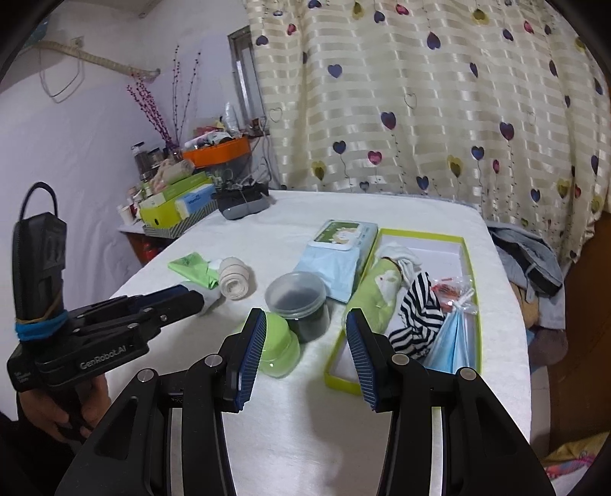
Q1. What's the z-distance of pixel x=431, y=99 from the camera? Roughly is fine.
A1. About 52 cm

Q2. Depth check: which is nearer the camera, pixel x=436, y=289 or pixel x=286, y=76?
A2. Pixel x=436, y=289

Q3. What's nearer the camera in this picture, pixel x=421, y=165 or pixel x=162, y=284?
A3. Pixel x=162, y=284

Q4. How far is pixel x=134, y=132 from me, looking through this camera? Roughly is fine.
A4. About 90 cm

